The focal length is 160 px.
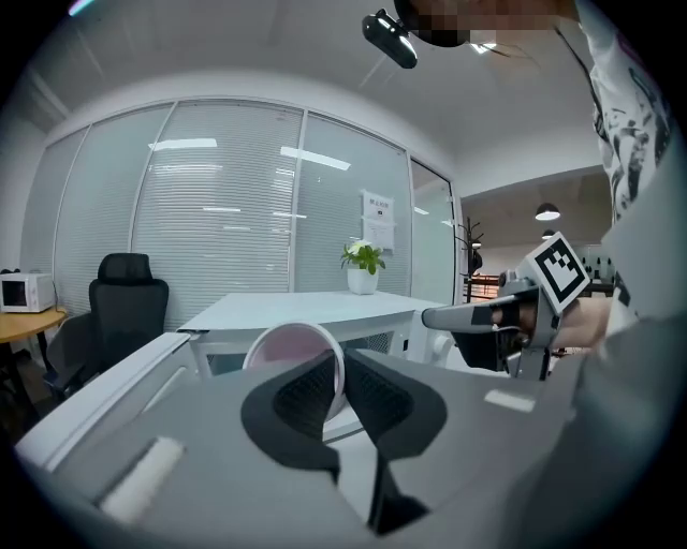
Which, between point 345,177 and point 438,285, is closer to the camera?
point 345,177

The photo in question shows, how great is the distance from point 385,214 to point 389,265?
0.429 meters

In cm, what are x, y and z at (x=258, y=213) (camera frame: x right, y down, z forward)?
(-49.4, -35.2, 88.1)

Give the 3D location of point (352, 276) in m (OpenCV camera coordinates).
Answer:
(0.031, 0.010, 0.422)

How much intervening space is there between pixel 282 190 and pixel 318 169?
309mm

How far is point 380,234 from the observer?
4.184 feet

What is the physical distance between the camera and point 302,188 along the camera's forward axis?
990 mm

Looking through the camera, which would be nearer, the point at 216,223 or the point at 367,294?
the point at 367,294

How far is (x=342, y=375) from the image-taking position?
0.101m

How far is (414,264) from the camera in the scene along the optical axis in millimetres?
1478

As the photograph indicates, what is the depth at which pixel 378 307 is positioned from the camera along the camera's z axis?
0.291 metres

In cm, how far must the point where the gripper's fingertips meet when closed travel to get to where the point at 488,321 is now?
13.6

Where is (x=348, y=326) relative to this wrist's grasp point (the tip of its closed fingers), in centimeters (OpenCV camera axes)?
(0.3, 2.3, 11.1)

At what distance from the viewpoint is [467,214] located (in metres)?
2.130

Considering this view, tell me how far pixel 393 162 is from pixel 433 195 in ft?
2.329

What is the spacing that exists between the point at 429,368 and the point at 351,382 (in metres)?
0.052

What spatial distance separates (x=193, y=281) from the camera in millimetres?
734

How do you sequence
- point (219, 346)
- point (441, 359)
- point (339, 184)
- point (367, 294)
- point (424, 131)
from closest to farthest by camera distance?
point (219, 346) → point (441, 359) → point (367, 294) → point (339, 184) → point (424, 131)

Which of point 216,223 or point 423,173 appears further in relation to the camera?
point 423,173

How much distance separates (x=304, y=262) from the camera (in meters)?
1.019

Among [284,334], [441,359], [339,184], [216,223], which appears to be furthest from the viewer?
[339,184]

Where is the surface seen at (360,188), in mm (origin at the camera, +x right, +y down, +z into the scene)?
(153, -663, 1184)

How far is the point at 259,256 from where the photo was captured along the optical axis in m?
0.899

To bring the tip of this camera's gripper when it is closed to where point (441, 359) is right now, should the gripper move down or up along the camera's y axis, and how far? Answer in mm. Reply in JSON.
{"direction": "down", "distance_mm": 125}

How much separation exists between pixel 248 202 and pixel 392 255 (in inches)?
45.05

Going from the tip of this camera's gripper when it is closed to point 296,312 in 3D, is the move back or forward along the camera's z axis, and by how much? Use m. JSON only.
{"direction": "forward", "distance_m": 0.137}

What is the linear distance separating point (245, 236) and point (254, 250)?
0.330ft
